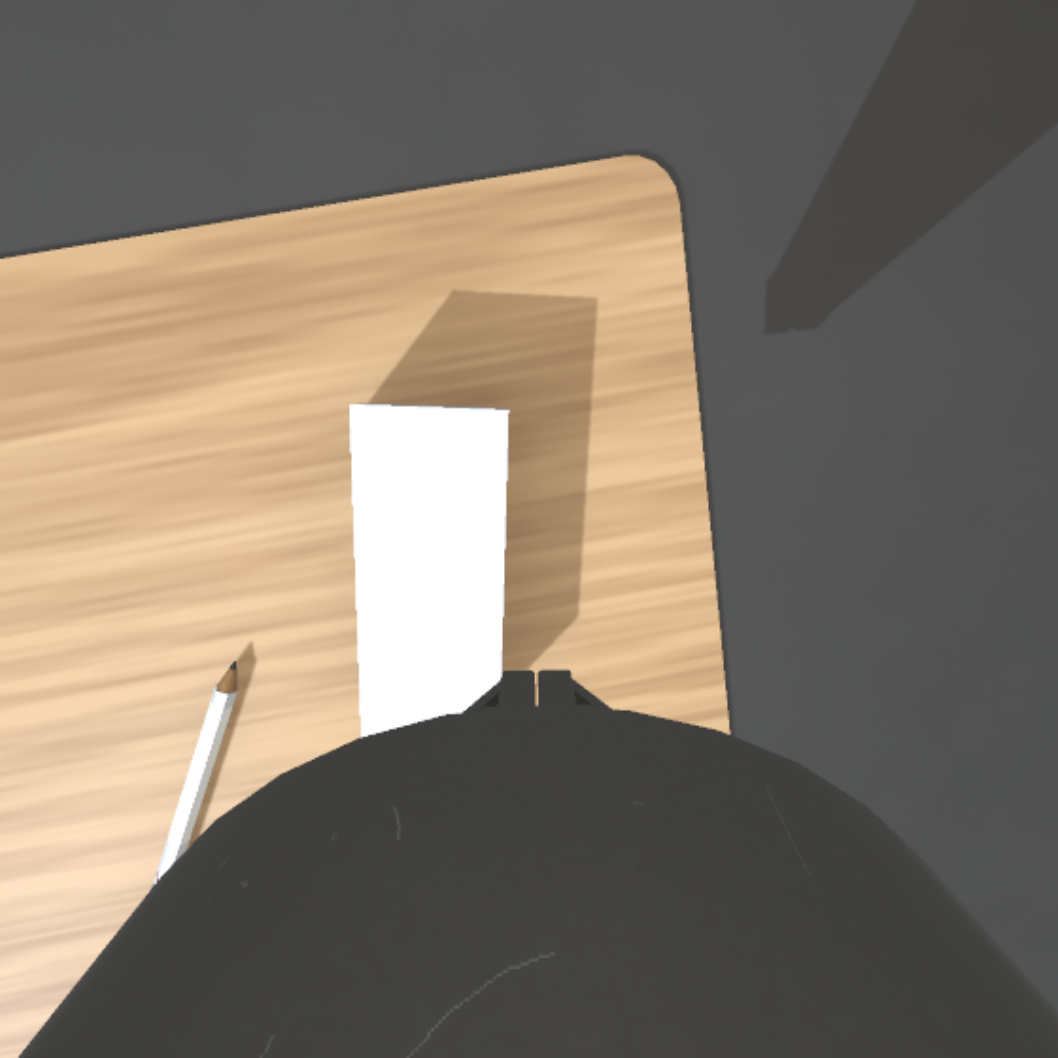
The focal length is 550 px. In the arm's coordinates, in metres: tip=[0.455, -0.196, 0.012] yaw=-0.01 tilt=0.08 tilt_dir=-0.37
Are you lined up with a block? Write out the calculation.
Block: pixel (427, 558)
Going straight down, the gripper lands at: (521, 600)
Offset right in the image: about -0.027 m
Offset up in the image: about 0.023 m
Image right, in the arm's axes = (cos(yaw), sin(yaw)) = (cos(-0.01), sin(-0.01)) = (1.000, -0.010)
Image up, in the arm's axes = (-sin(yaw), cos(yaw)) = (0.010, 1.000)
Move = offset right * image right + offset up * image up = -0.027 * (1.000, -0.010) + 0.023 * (0.010, 1.000) = (-0.027, 0.023) m
Goal = tip + move = (0.455, -0.196) + (-0.027, 0.023) = (0.428, -0.173) m
Length of the move = sqrt((-0.027)^2 + 0.023^2) = 0.035 m
Lined up (within 0.02 m)? 0.035 >= 0.02, so no
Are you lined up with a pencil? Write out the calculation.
Pencil: pixel (199, 769)
Going straight down, the gripper lands at: (521, 600)
Offset right in the image: about -0.108 m
Offset up in the image: about -0.051 m
Image right, in the arm's axes = (cos(yaw), sin(yaw)) = (cos(-0.01), sin(-0.01)) = (1.000, -0.010)
Image up, in the arm's axes = (-sin(yaw), cos(yaw)) = (0.010, 1.000)
Move = offset right * image right + offset up * image up = -0.108 * (1.000, -0.010) + (-0.051) * (0.010, 1.000) = (-0.109, -0.050) m
Goal = tip + move = (0.455, -0.196) + (-0.109, -0.050) = (0.346, -0.246) m
Length of the move = sqrt((-0.109)^2 + (-0.050)^2) = 0.120 m
Lined up (within 0.02 m)? 0.120 >= 0.02, so no
